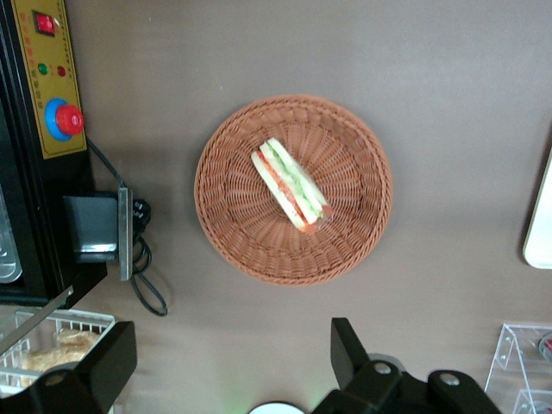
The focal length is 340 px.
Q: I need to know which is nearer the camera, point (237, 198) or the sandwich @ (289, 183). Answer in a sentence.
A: Of the two, point (237, 198) and the sandwich @ (289, 183), the one nearest the camera is the sandwich @ (289, 183).
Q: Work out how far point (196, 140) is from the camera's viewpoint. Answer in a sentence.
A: In camera coordinates, point (196, 140) has a depth of 53.4 cm.
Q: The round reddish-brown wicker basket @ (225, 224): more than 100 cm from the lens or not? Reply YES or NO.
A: NO
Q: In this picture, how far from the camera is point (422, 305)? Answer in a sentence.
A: Point (422, 305) sits 60.1 cm from the camera.
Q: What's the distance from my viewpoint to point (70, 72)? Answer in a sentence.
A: The camera is separated from point (70, 72) by 49.1 cm.
